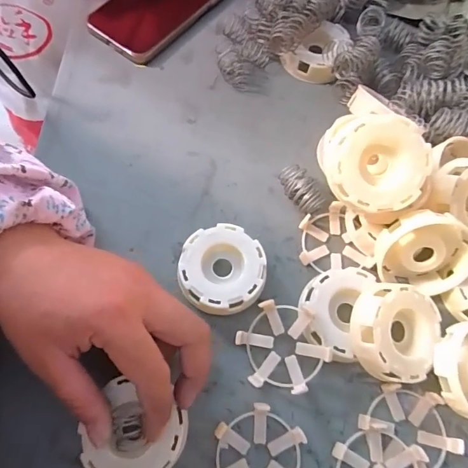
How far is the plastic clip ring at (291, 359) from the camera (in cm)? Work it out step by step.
Edge pixels: (235, 333), (308, 389)
Physical size ≈ 6.4 cm
Size in pixels = √((308 − 235)² + (389 − 333)²) = 92 px
Focal length ≈ 390 px
Distance from the camera = focal length × physical size / size in pixels = 390 × 6.4 / 92 = 27.1 cm
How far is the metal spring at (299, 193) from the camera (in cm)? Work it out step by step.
Edge pixels: (283, 169), (321, 209)
Physical size ≈ 4.6 cm
Size in pixels = √((321 − 283)² + (209 − 169)²) = 55 px
Distance from the camera = focal length × physical size / size in pixels = 390 × 4.6 / 55 = 32.6 cm
